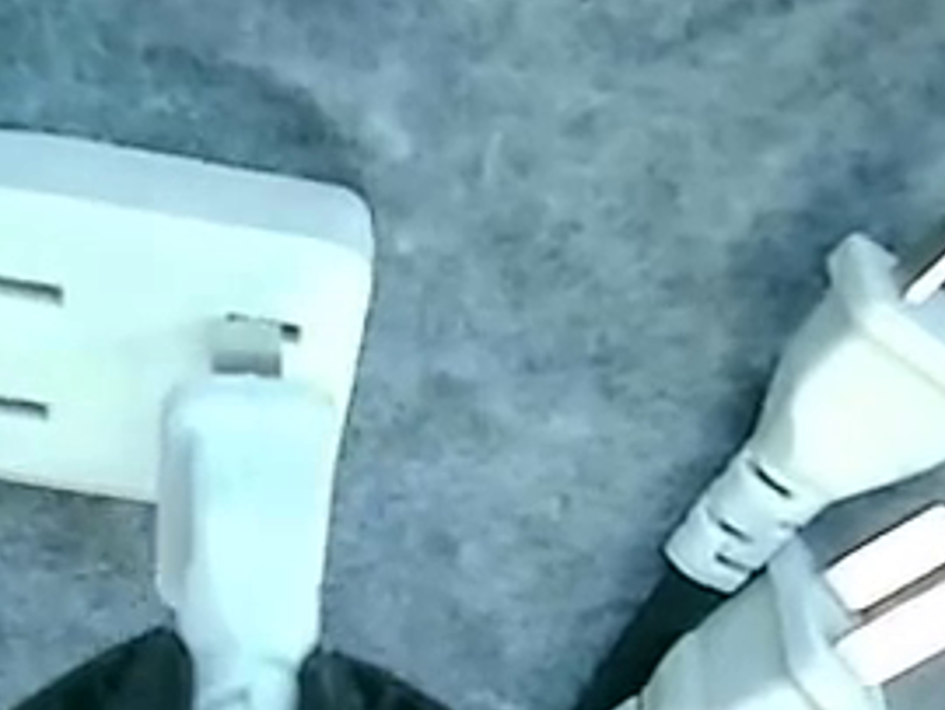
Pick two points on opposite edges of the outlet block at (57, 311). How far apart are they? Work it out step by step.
Physical size ≈ 3.3 cm
Endpoints: (26, 484), (89, 140)
Apparent size = √((89 − 26)² + (484 − 140)²) = 350 px
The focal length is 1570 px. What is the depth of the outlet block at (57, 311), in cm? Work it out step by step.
Depth = focal length × physical size ÷ apparent size = 1570 × 3.3 ÷ 350 = 14.8 cm
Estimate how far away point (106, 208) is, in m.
0.136
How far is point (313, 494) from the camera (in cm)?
13.4
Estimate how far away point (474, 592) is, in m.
0.175
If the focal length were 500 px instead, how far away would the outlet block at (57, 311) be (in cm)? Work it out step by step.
Depth = focal length × physical size ÷ apparent size = 500 × 3.3 ÷ 350 = 4.7 cm
